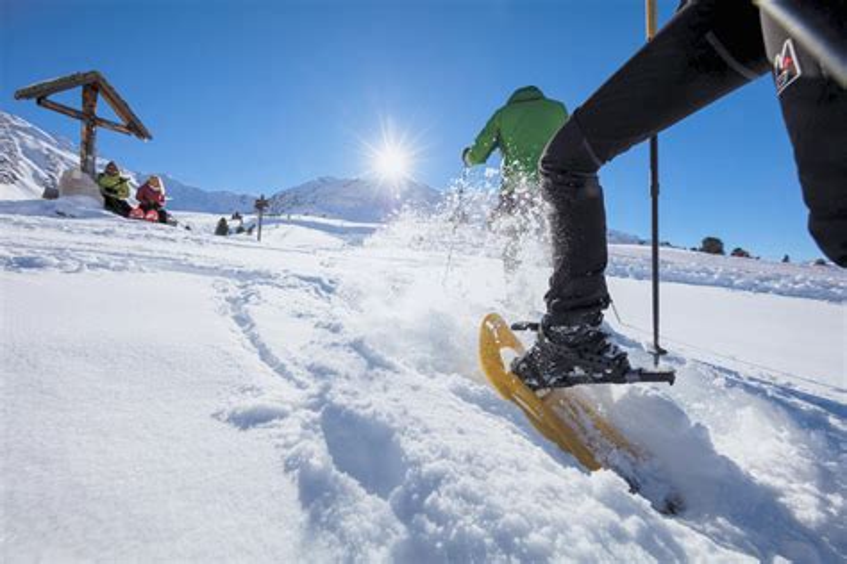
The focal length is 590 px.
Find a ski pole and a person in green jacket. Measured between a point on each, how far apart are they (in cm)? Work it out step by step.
Ski pole: at (456, 220), depth: about 490.7 cm
Person in green jacket: at (519, 161), depth: about 461.7 cm
Difference in the image plane: about 64.0 cm
Depth difference = 490.7 - 461.7 = 29.0 cm
Straight-line distance = sqrt(difference in the image plane^2 + depth difference^2) = sqrt(64.0^2 + 29.0^2) = 70.3 cm
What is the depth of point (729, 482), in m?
2.34
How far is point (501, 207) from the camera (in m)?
4.66
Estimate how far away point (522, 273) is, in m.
4.75
